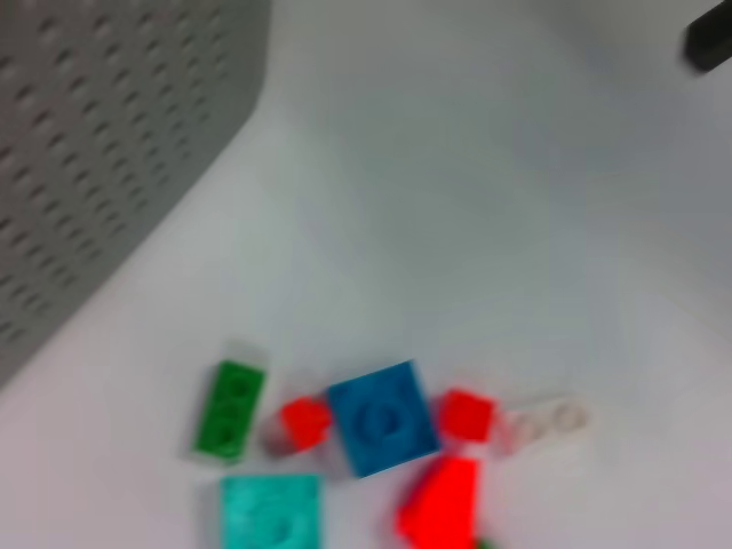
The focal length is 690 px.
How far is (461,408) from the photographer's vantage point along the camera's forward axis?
9.27 inches

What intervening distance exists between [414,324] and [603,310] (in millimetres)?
72

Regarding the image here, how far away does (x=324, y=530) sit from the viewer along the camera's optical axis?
23.1 cm

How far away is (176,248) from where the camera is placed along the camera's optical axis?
0.246 metres

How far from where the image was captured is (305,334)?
24.5cm

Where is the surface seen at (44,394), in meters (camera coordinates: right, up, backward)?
(-0.102, -0.037, -0.228)

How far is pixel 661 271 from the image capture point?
0.885 ft

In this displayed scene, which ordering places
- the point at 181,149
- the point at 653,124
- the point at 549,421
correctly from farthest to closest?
the point at 653,124 > the point at 549,421 > the point at 181,149

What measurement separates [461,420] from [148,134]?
5.29 inches

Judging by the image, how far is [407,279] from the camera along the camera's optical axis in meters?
0.255

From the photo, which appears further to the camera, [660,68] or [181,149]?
[660,68]

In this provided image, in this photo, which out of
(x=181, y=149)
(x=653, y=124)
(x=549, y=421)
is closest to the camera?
(x=181, y=149)

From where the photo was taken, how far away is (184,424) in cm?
23.2

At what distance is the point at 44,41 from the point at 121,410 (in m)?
0.139

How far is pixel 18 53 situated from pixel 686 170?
24.9cm

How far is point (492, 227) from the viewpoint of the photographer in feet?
0.868

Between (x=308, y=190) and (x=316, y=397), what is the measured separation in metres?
0.076

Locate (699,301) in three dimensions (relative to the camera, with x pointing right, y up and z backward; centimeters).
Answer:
(13.0, -0.9, -26.9)

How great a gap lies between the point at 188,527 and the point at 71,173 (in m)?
0.123

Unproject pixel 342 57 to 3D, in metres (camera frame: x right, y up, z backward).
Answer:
(-0.006, 0.086, -0.273)

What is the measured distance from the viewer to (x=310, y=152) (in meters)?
0.261

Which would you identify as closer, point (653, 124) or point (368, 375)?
point (368, 375)
